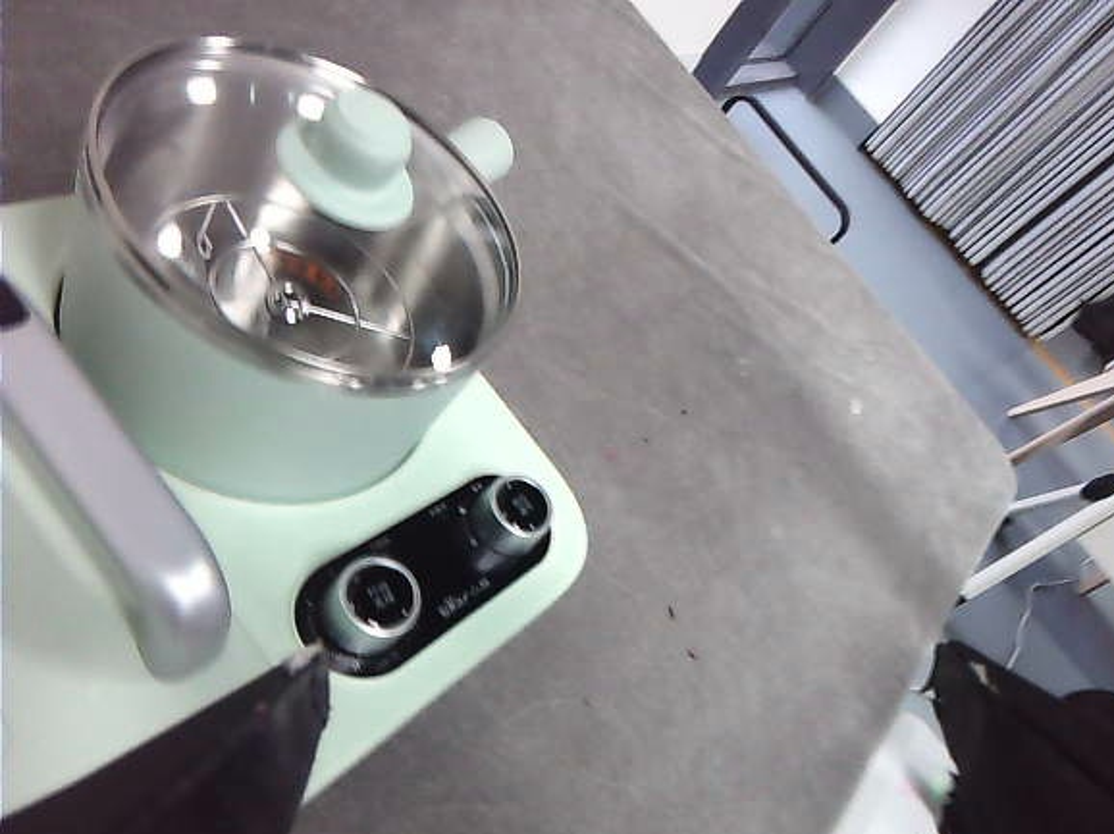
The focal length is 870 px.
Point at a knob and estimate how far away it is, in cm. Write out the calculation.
Position in the image: (374, 592)
Endpoints: (355, 654), (388, 557)
Size in the image = √((388 - 355)² + (654 - 557)²) = 102 px
Physical size ≈ 3.8 cm
Distance from the camera = focal length × physical size / size in the image = 870 × 3.8 / 102 = 32.4 cm
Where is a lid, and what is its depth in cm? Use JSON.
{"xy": [284, 203], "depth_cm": 31.2}
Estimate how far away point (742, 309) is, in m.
0.751
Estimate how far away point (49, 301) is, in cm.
33.8
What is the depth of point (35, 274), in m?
0.339
